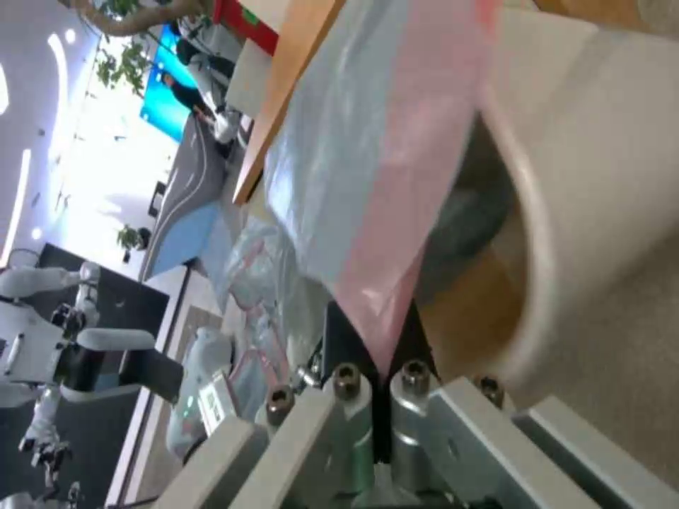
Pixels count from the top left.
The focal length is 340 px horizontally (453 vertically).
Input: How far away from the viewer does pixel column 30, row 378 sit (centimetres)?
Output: 144.3
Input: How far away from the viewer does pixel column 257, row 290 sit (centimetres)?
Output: 100.5
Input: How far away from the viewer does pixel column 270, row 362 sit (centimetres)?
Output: 84.0
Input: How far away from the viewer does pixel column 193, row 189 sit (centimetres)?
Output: 450.6
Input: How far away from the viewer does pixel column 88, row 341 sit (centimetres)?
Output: 159.2
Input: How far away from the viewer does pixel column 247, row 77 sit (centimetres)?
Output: 107.8
